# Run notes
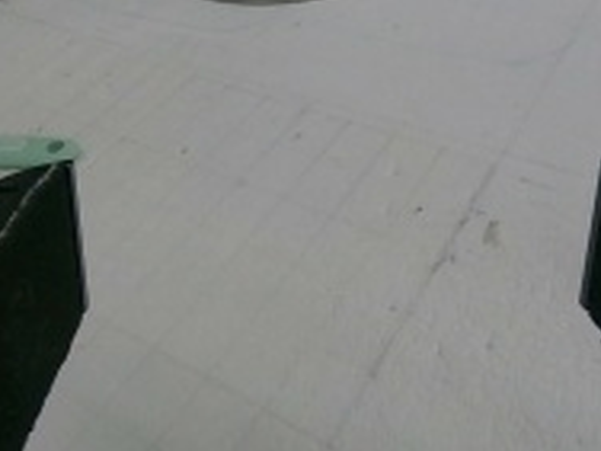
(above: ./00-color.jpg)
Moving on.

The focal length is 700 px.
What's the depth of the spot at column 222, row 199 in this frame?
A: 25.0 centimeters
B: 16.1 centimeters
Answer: A
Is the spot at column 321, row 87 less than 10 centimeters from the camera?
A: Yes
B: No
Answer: B
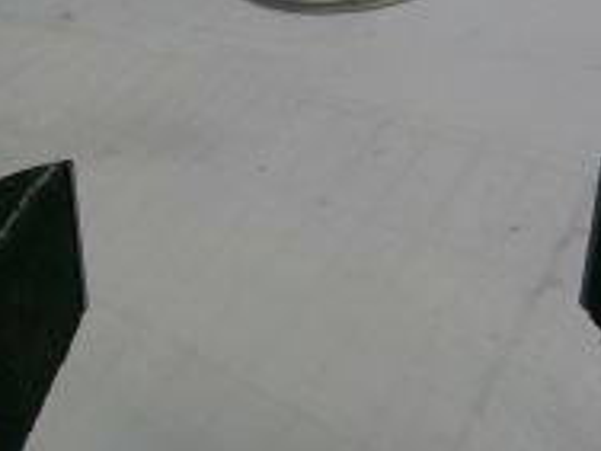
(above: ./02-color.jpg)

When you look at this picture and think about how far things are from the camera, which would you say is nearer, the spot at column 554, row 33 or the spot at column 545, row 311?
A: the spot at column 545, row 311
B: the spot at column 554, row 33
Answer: A
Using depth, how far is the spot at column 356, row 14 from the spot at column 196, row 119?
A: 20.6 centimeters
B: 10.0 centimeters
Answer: B
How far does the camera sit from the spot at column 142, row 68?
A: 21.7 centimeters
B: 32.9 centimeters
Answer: B
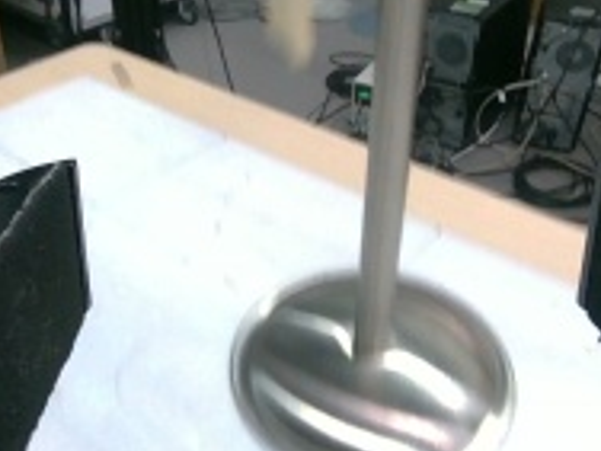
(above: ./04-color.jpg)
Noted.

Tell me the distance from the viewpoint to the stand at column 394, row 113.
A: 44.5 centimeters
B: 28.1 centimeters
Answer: B
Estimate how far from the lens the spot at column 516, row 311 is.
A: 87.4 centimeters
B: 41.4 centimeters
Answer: B
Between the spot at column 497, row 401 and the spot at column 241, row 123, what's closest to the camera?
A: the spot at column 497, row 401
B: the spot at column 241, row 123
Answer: A
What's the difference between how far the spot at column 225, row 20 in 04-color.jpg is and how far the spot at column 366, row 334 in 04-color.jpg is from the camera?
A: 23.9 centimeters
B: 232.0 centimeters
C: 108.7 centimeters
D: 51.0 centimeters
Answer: B
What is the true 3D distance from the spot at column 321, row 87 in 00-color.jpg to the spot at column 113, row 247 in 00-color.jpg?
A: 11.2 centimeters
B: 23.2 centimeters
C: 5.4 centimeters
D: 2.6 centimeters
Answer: A
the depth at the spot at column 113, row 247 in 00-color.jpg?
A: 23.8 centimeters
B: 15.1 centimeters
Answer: A
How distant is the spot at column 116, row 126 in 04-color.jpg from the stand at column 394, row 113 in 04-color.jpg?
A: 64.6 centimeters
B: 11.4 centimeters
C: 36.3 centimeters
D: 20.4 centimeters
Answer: C
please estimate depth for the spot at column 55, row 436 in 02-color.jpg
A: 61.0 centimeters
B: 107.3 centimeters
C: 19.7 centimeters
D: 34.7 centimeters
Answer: C
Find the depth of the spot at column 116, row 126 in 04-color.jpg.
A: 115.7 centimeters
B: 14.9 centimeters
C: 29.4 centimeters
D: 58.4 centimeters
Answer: D
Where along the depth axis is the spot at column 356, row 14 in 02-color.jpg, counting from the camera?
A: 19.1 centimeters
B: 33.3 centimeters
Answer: B
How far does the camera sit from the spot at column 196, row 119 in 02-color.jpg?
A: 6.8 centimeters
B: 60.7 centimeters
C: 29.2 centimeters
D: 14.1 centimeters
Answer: C
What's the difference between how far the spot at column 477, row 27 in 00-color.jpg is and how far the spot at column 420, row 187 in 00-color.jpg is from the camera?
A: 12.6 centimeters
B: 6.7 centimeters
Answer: B
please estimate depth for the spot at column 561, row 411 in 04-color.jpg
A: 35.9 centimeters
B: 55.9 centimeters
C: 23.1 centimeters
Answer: A
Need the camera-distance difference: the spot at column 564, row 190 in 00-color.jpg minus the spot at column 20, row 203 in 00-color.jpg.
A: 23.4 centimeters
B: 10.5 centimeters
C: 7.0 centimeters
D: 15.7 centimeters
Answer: D
